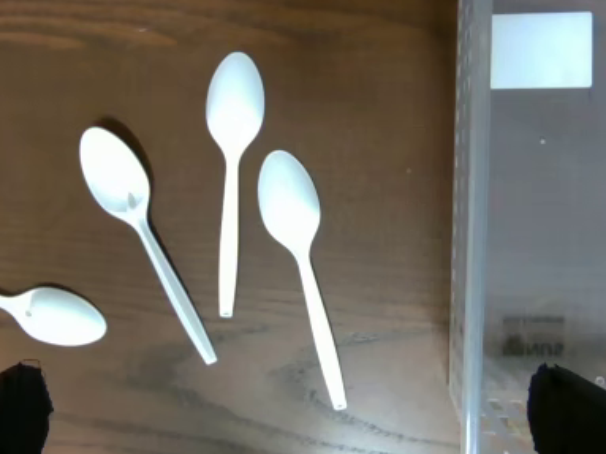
Along where the gripper points, the separation between its tips and the spoon at (59, 317) is 8.0 inches.
Relative to my fingers, the spoon at (59, 317) is on my left.
To bring the tool in line with the white plastic utensil at (111, 165), nudge it left.
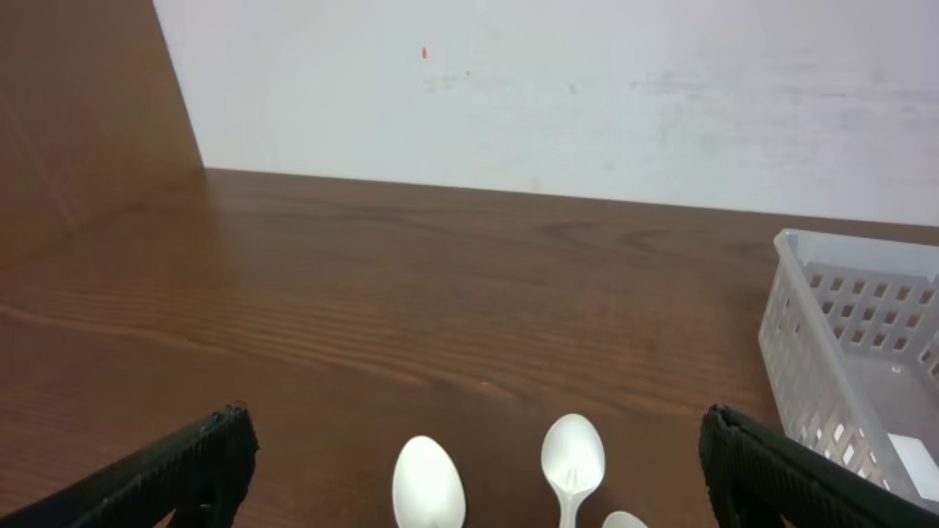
Along where the gripper points, the separation between its tips and the spoon at (572, 449) is 5.3 inches.
Relative to my fingers, the spoon at (572, 449) is on my right.
